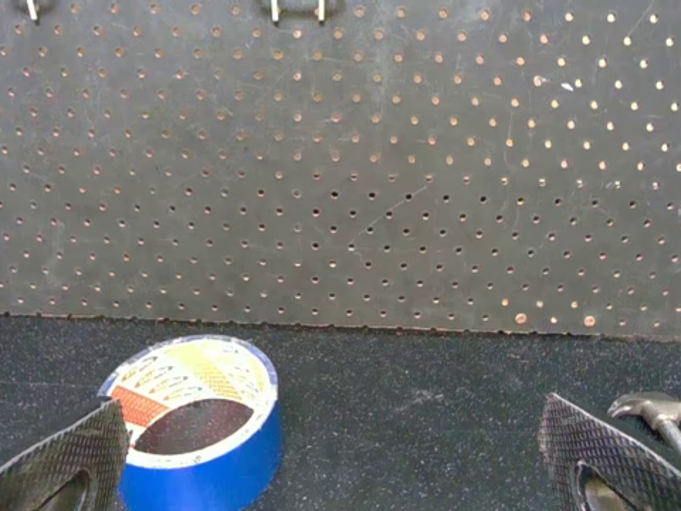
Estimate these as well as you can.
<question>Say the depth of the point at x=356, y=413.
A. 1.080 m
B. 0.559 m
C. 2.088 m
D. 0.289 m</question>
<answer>D</answer>
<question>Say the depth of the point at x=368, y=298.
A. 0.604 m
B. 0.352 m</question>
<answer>B</answer>
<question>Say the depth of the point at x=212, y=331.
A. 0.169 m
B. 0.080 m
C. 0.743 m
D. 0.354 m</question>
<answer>D</answer>
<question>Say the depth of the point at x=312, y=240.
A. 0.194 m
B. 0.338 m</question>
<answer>B</answer>
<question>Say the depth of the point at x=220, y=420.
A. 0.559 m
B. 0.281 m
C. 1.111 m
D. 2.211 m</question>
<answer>B</answer>
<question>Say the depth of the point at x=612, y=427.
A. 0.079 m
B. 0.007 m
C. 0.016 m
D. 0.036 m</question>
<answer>A</answer>
